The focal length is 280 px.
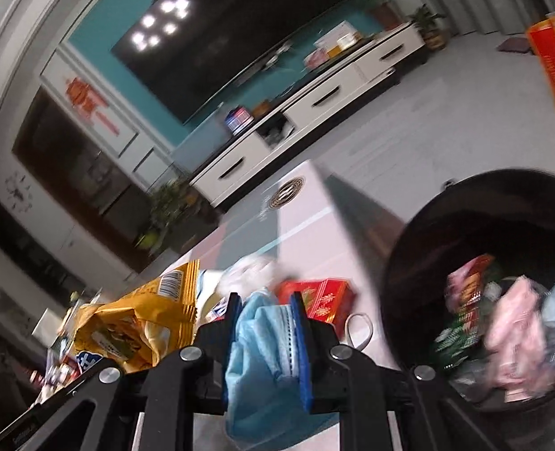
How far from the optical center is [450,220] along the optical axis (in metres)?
0.25

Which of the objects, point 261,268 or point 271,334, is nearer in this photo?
point 271,334

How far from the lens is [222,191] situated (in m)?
2.01

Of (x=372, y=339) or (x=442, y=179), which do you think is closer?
(x=372, y=339)

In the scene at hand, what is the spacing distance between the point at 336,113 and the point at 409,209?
1190 millimetres

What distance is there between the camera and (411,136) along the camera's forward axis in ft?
3.78

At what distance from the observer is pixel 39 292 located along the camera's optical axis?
2742 millimetres

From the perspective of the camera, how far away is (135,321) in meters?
0.18

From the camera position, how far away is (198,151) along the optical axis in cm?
194.3

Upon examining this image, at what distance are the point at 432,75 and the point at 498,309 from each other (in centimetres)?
178.0

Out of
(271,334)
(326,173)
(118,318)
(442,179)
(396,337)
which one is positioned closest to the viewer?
(271,334)

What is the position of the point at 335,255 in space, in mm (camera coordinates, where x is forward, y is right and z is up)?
(321, 69, -36)

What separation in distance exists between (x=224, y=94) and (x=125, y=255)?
82.93 inches

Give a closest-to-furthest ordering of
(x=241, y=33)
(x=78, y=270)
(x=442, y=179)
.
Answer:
(x=442, y=179), (x=241, y=33), (x=78, y=270)

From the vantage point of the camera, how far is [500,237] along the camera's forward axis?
0.792ft

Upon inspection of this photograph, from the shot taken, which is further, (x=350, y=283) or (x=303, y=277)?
(x=303, y=277)

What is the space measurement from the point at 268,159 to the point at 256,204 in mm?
1385

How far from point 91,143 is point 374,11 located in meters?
2.62

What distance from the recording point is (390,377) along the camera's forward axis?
0.230 ft

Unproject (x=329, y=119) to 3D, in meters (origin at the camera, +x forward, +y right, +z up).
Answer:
(1.841, 0.374, 0.751)

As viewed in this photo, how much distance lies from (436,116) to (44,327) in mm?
1908

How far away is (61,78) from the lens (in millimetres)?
1602

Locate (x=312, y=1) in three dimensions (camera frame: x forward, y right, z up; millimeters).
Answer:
(1526, 276, 1652)
